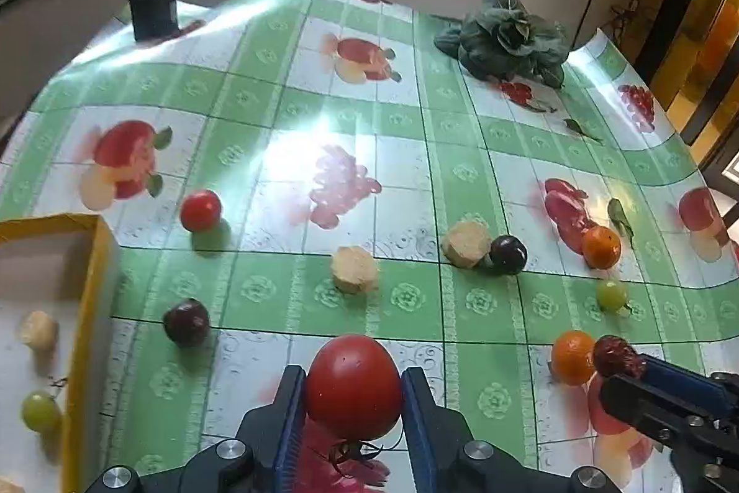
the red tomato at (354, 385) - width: 1 in
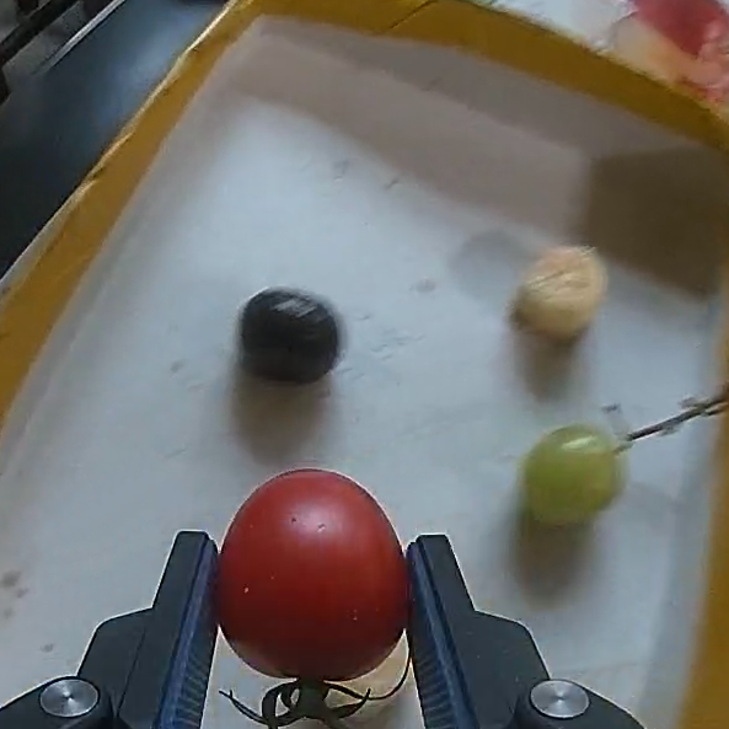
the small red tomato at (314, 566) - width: 1 in
